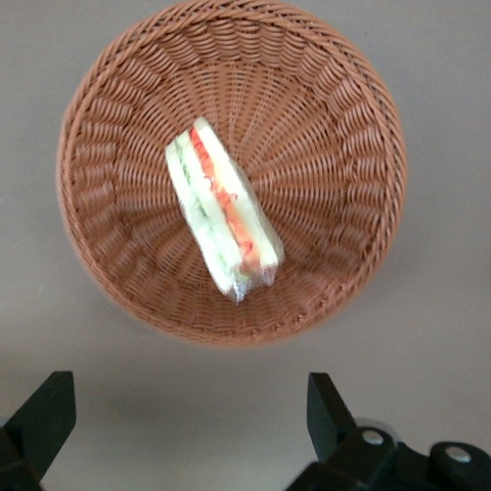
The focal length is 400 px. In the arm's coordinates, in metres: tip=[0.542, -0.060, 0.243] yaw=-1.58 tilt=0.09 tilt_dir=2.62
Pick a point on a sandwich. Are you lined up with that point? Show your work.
Sandwich: at (221, 210)
Where the gripper would land: (213, 282)
Gap right in the picture ~ 0.006 m
Gap up in the picture ~ 0.048 m
Picture right, in the arm's axes = (cos(yaw), sin(yaw)) = (cos(-1.58), sin(-1.58)) = (-0.009, -1.000)
Picture up, in the arm's axes = (-sin(yaw), cos(yaw)) = (1.000, -0.009)
Move = gap right * picture right + gap up * picture up = 0.006 * (-0.009, -1.000) + 0.048 * (1.000, -0.009) = (0.048, -0.006) m
New position = tip + move = (0.542, -0.060) + (0.048, -0.006) = (0.590, -0.066) m
Distance to move = sqrt(0.048**2 + (-0.006)**2) = 0.048 m
Lined up (within 0.02 m)? 0.048 >= 0.02, so no
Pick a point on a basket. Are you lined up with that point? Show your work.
Basket: at (333, 123)
Where the gripper would land: (213, 282)
Gap right in the picture ~ 0.104 m
Gap up in the picture ~ 0.114 m
Picture right, in the arm's axes = (cos(yaw), sin(yaw)) = (cos(-1.58), sin(-1.58)) = (-0.009, -1.000)
Picture up, in the arm's axes = (-sin(yaw), cos(yaw)) = (1.000, -0.009)
Move = gap right * picture right + gap up * picture up = 0.104 * (-0.009, -1.000) + 0.114 * (1.000, -0.009) = (0.113, -0.105) m
New position = tip + move = (0.542, -0.060) + (0.113, -0.105) = (0.655, -0.165) m
Distance to move = sqrt(0.113**2 + (-0.105)**2) = 0.154 m
Lined up (within 0.02 m)? 0.154 >= 0.02, so no
